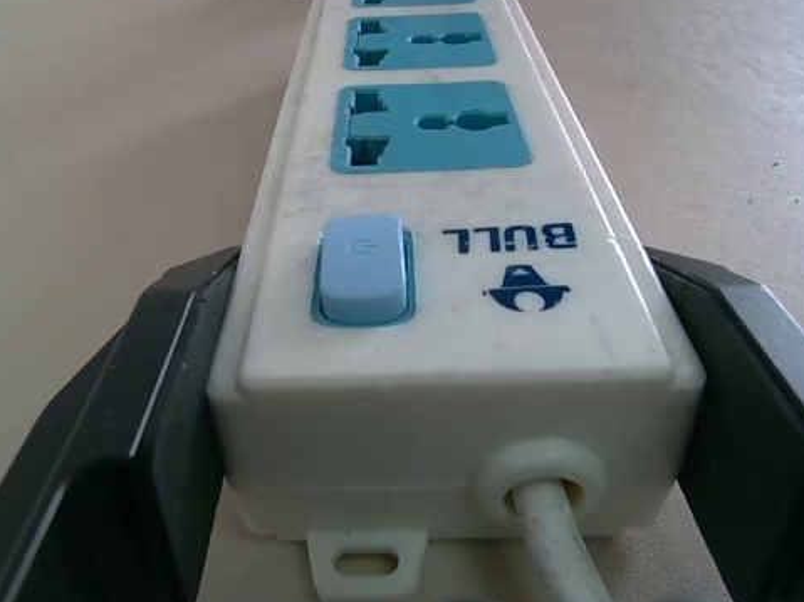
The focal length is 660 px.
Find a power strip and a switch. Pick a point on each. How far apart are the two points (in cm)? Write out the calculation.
Power strip: at (450, 334), depth: about 7.7 cm
Switch: at (361, 255), depth: about 8.3 cm
Difference in the image plane: about 1.4 cm
Depth difference = 8.3 - 7.7 = 0.6 cm
Total distance = sqrt(difference in the image plane^2 + depth difference^2) = sqrt(1.4^2 + 0.6^2) = 1.5 cm
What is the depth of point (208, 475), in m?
0.074
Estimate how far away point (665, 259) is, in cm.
9.0
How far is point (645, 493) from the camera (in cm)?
8.2
